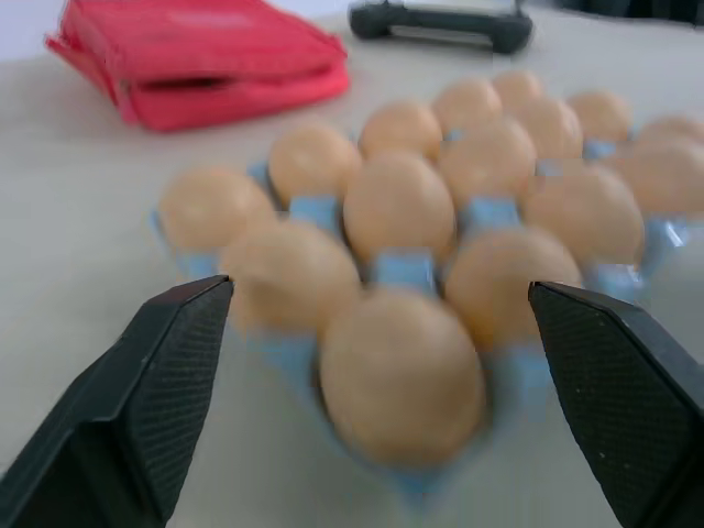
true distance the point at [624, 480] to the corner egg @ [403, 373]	4.2 cm
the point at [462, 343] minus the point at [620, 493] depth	3.2 cm
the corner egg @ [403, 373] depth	9.2 cm
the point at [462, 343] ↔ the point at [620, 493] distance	4.1 cm
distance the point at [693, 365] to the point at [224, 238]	12.7 cm
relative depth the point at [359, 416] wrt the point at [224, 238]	-5.3 cm
